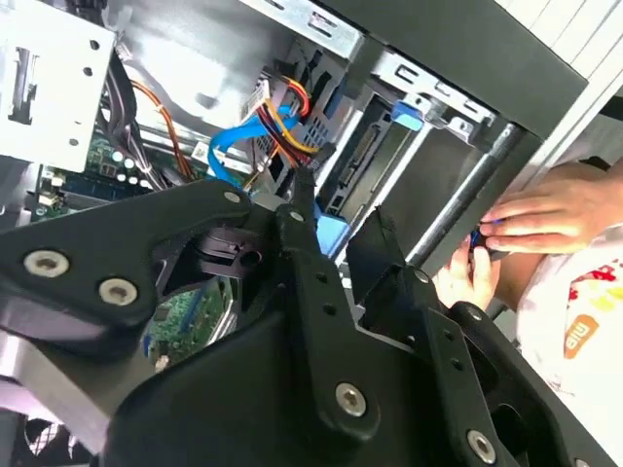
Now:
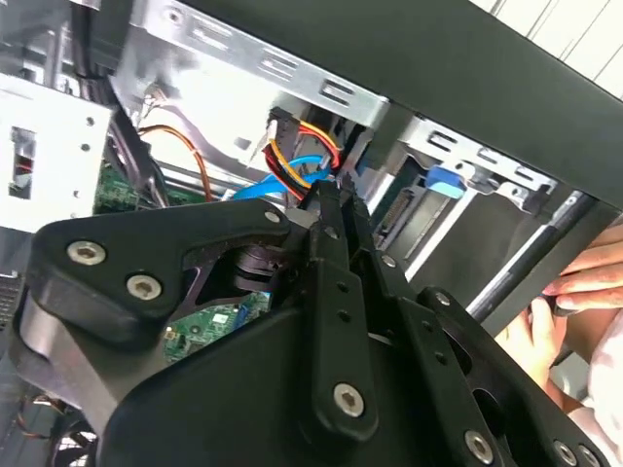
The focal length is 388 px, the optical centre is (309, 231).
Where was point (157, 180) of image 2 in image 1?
[133, 129]
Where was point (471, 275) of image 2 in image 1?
[426, 209]
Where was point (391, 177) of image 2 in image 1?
[361, 113]
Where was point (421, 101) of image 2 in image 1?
[394, 31]
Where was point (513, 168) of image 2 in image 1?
[462, 101]
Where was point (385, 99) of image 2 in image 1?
[361, 34]
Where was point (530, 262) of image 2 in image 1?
[475, 188]
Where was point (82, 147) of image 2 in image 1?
[85, 71]
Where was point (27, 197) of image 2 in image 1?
[27, 122]
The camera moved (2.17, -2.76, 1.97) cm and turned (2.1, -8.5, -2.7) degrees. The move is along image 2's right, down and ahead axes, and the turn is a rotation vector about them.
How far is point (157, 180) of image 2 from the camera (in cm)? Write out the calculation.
Match in image 1: (133, 129)
Lens distortion: small
Corrected for the turn = (133, 129) rotated by (-2.1, 8.5, 2.7) degrees = (204, 143)
Parallax in x = 204 - 157 = 47 px
Pixels from centre = 204 - 309 = -105 px
Depth = (focal length * move right - pixels from centre * move ahead) / parallax = (388 * 2.17 - (-105) * 1.97) / 47 = (841.96 - (-206.85)) / 47 = 1048.81 / 47 = 22.3 cm
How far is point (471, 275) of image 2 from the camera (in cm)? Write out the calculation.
Match in image 1: (426, 209)
Lens distortion: small
Corrected for the turn = (426, 209) rotated by (-2.1, 8.5, 2.7) degrees = (493, 230)
Parallax in y = 230 - 275 = -45 px
Pixels from centre = 230 - 231 = -1 px
Depth = (focal length * move down - pixels from centre * move ahead) / parallax = (388 * (-2.76) - (-1) * 1.97) / (-45) = (-1070.88 - (-1.97)) / (-45) = -1068.91 / (-45) = 23.8 cm
